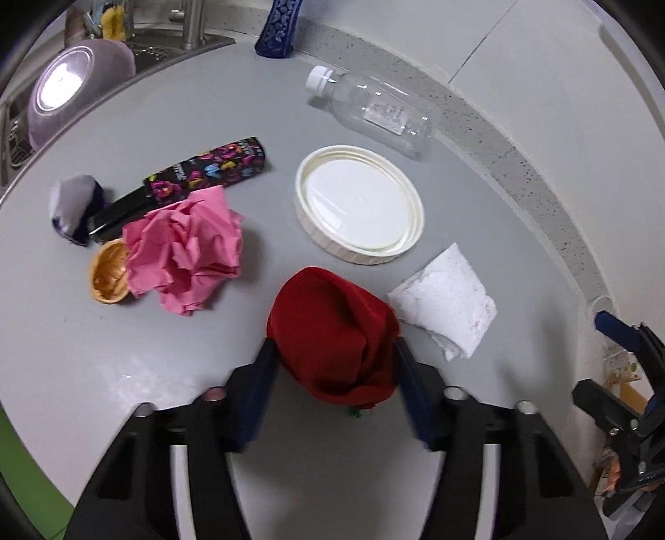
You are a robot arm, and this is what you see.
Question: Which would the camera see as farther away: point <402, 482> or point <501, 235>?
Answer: point <501, 235>

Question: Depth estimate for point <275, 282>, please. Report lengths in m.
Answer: 0.144

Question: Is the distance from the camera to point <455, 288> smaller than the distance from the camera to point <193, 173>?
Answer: no

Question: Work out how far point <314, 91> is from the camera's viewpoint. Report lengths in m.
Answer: 0.188

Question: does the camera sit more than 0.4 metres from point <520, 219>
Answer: no

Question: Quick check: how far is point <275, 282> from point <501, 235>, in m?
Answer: 0.251

